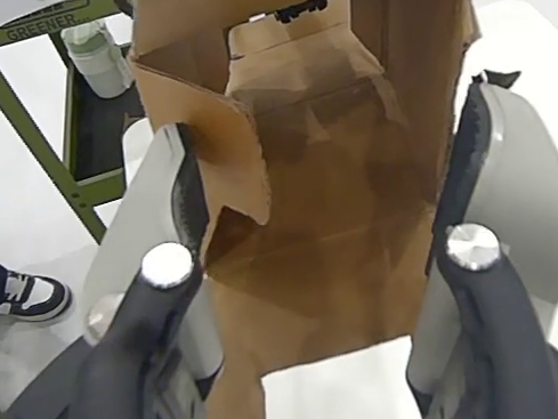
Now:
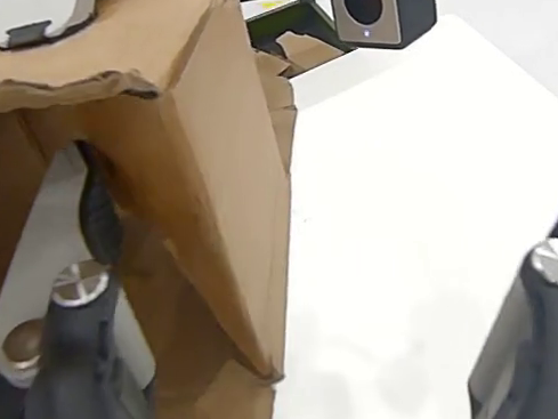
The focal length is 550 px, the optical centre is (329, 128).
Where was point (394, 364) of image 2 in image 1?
hidden
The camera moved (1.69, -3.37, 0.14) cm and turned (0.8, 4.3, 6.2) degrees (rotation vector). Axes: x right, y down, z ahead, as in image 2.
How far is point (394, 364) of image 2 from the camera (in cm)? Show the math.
Match in image 1: hidden, so can't triangulate
Depth by eye ≈ 49.4 cm
